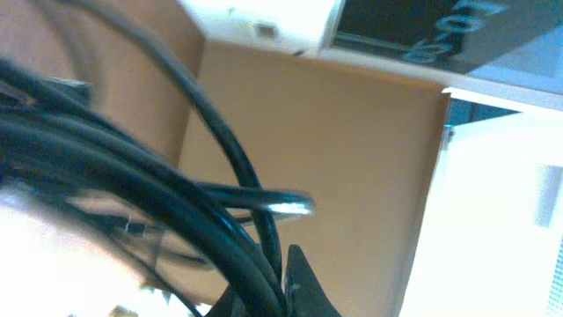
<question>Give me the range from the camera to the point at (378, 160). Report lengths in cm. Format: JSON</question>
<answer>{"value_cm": 89.3}</answer>
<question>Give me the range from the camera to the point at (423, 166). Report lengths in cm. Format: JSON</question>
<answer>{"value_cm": 88.5}</answer>
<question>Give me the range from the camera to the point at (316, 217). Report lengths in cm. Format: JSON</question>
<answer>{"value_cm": 89.8}</answer>
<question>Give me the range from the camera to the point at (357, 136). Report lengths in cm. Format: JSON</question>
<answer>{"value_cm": 89.7}</answer>
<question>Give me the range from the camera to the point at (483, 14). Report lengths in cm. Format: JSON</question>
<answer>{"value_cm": 58.7}</answer>
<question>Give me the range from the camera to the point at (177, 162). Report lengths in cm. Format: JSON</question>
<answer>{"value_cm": 90.1}</answer>
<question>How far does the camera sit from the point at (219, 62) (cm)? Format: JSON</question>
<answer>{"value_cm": 92.8}</answer>
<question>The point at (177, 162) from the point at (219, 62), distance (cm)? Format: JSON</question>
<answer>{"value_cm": 34.8}</answer>
